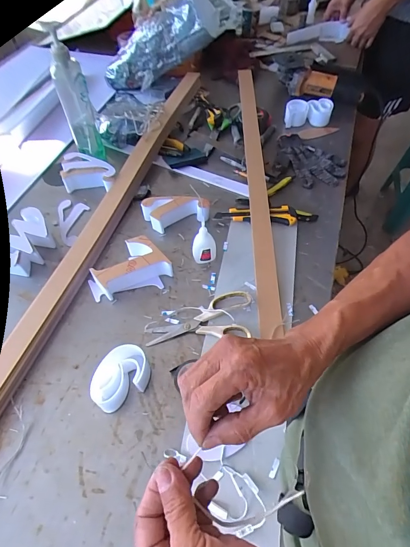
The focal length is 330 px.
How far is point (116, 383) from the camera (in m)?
0.47
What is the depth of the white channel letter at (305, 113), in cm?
90.9
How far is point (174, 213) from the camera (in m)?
0.68
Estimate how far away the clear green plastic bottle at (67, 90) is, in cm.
72.5
